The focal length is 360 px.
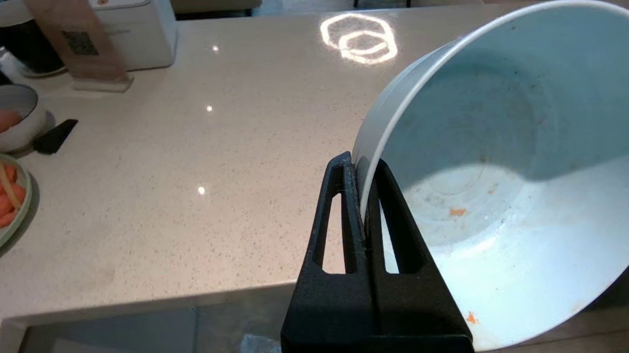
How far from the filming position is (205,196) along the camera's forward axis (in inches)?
18.60

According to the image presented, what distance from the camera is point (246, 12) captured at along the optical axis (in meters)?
2.148

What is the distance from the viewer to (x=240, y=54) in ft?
2.201

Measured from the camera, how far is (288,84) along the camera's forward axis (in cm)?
61.9

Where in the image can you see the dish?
(517, 167)

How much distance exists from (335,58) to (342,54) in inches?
0.76

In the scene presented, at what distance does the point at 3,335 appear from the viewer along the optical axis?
1.228 feet

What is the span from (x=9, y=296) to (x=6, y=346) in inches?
2.05

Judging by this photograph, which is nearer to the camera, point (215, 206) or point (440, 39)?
point (215, 206)

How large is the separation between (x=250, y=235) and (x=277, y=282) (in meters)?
0.071

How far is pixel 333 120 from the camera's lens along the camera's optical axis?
56.3 centimetres

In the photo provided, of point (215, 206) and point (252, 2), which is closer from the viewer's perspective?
point (215, 206)

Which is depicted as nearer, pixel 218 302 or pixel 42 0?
pixel 218 302

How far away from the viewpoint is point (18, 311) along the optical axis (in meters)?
0.381

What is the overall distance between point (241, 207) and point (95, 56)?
0.366m

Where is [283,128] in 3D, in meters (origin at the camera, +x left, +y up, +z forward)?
(0.048, 0.074, 0.551)

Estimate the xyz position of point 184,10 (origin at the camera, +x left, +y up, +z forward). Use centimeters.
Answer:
(75.9, 96.5, 208.2)

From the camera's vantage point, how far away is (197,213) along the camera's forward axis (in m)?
0.457
